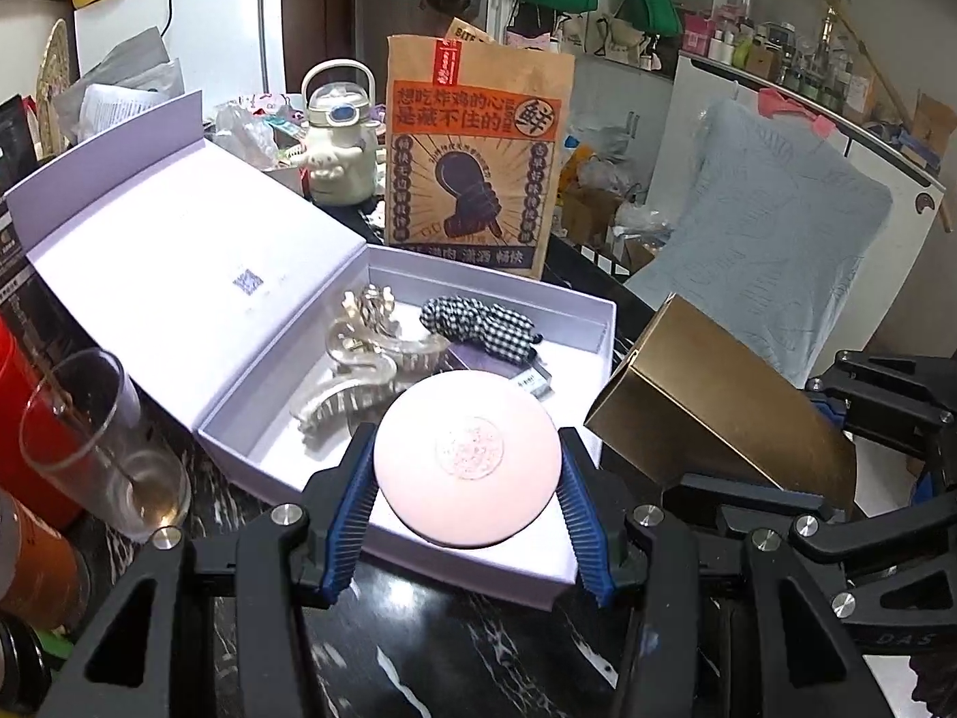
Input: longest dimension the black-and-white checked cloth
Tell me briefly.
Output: 91 mm.
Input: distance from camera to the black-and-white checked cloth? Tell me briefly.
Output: Depth: 312 mm.
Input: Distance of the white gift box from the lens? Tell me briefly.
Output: I'd say 264 mm.
